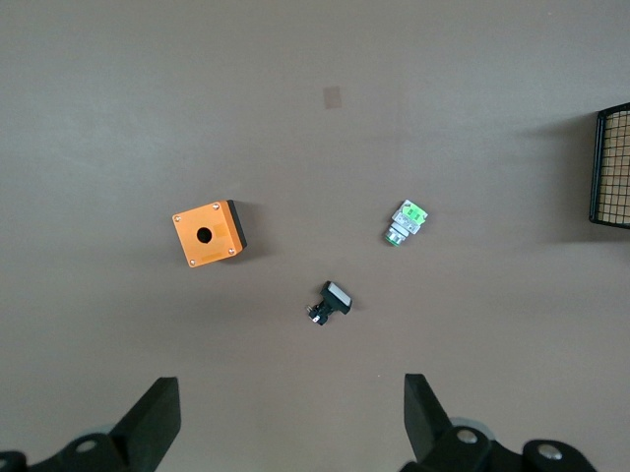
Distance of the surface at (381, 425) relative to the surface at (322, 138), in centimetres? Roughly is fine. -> It comes to 47 cm.
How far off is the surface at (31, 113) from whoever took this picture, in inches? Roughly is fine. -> Depth: 22 in.
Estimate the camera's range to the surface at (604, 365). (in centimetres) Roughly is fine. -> Close to 59 cm.
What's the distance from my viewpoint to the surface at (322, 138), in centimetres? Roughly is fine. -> Looks like 55 cm.
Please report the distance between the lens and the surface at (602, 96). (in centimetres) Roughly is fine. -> The surface at (602, 96) sits about 52 cm away.
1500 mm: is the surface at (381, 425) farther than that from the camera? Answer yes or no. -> No
